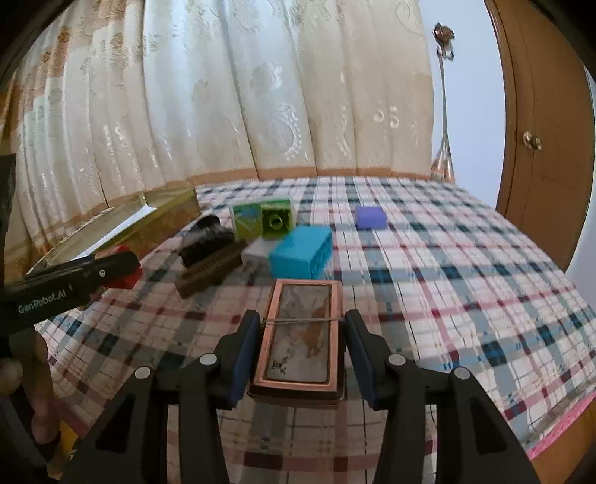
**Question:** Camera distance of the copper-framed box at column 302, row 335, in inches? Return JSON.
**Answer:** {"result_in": 4.1}

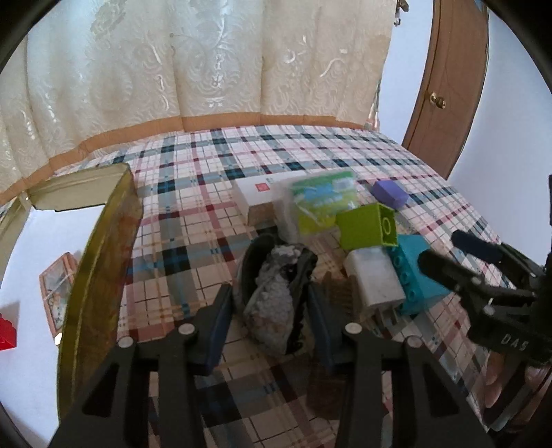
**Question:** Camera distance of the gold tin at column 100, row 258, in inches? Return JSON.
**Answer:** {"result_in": 4.0}

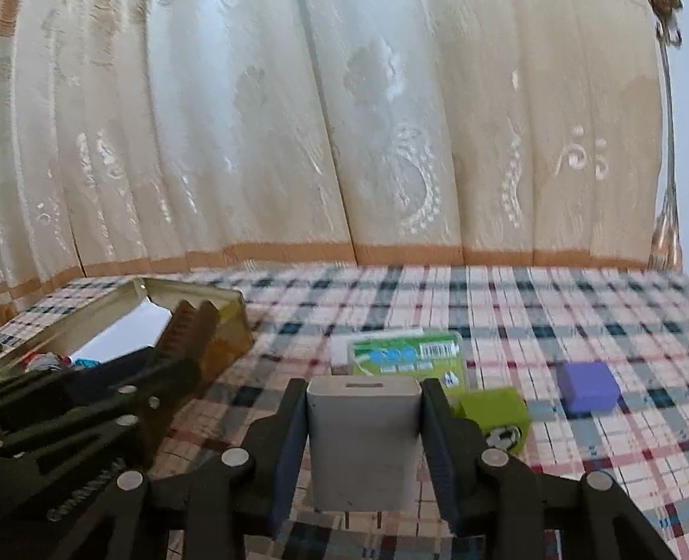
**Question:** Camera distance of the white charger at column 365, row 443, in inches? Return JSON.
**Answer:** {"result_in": 4.2}

